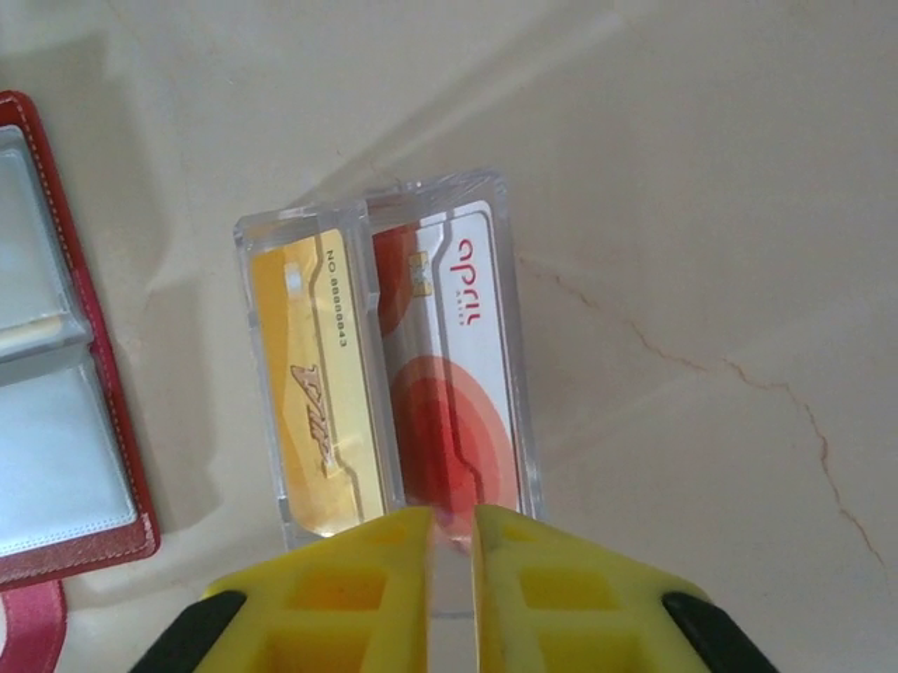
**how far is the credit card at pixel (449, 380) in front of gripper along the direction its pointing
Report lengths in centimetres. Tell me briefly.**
The credit card at pixel (449, 380): 4.7 centimeters.

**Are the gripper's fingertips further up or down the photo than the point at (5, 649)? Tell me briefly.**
In the photo, the gripper's fingertips appear further up.

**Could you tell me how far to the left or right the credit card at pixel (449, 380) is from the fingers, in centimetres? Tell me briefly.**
0.1 centimeters to the left or so.

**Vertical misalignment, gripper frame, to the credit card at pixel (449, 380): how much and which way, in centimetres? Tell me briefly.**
Target offset 0.2 centimeters up.

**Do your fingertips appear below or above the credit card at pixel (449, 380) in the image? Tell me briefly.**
The fingertips appear below the credit card at pixel (449, 380) in the image.

